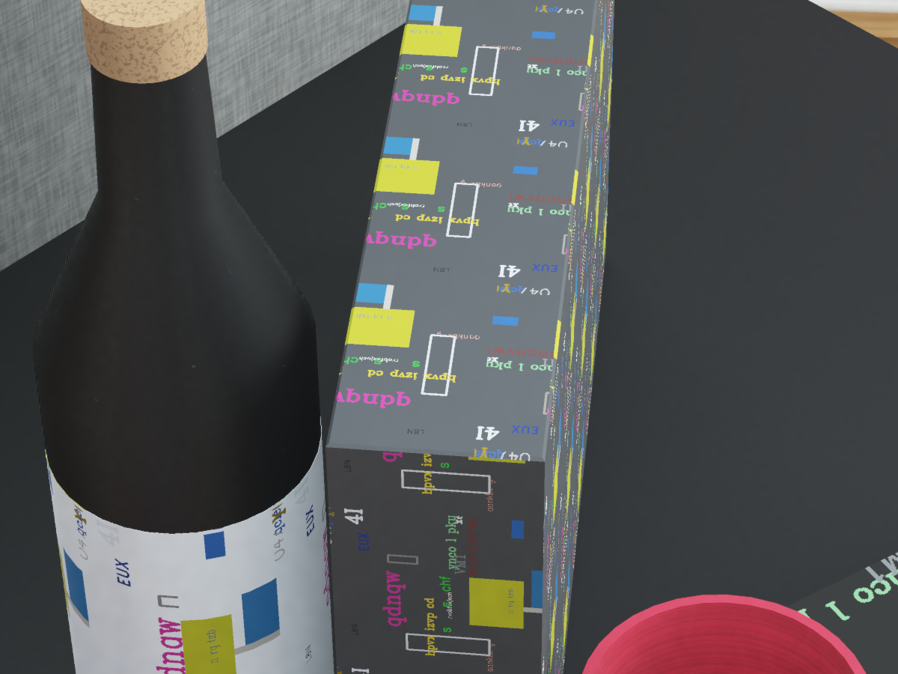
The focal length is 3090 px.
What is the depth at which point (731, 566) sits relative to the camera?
1.017m

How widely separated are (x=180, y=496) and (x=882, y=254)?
397 millimetres

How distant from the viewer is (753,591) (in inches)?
39.74

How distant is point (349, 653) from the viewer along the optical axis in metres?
0.831

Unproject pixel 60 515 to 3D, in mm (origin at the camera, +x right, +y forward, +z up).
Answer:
(-106, 847, -49)

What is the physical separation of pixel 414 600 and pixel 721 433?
0.892ft

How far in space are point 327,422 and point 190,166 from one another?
1.007 ft

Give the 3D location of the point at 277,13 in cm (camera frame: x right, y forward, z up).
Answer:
(-6.5, 117.3, 12.3)

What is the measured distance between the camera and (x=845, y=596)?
96.4cm

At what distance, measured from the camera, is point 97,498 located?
823mm

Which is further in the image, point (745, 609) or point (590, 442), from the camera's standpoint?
point (590, 442)

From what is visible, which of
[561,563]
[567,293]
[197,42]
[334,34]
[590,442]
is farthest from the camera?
[334,34]

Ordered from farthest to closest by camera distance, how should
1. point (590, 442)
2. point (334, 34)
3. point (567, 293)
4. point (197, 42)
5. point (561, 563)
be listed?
point (334, 34)
point (590, 442)
point (561, 563)
point (567, 293)
point (197, 42)

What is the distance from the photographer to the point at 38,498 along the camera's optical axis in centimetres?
104.3

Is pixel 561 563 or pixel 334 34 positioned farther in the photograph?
pixel 334 34

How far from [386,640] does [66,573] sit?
10.1 centimetres

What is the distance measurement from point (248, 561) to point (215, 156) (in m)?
0.121

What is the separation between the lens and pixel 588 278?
38.67 inches

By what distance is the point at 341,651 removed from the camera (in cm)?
83.1

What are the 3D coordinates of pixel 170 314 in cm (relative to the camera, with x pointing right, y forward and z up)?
(-7.1, 78.8, 0.6)

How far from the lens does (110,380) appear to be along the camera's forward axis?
79.7cm

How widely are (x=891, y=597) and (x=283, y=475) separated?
0.760ft
